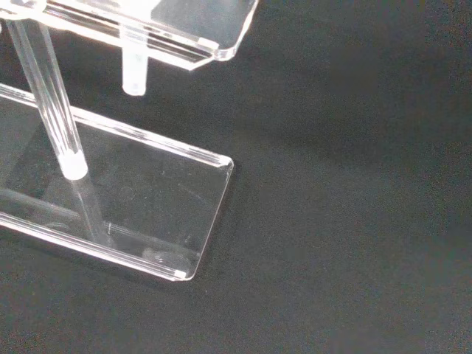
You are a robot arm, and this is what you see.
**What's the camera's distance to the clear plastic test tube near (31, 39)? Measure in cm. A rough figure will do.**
20 centimetres

